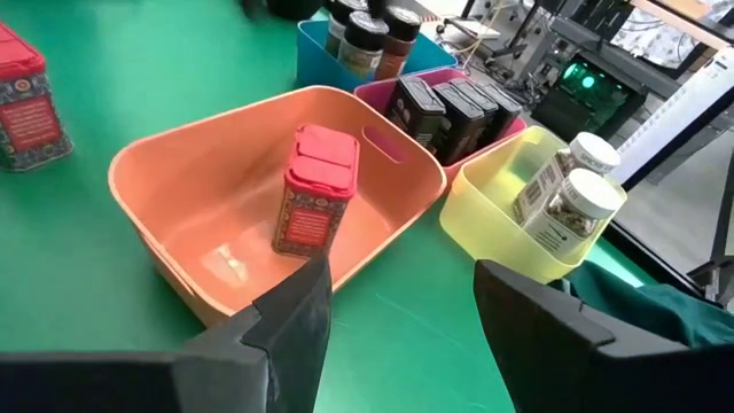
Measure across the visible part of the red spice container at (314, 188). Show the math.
Actual size ~ 4.5 cm
Opposite edges: (284, 187), (351, 199)
Apparent size = sqrt((351 - 284)**2 + (199 - 187)**2) = 68 px
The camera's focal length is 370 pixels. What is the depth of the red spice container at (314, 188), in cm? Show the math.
Depth = focal length * actual size / apparent size = 370 * 4.5 / 68 = 24.5 cm
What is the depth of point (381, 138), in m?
0.329
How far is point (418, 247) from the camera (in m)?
0.347
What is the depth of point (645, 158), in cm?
127.7
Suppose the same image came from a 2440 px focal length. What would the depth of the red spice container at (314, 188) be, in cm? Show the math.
Depth = focal length * actual size / apparent size = 2440 * 4.5 / 68 = 161.5 cm
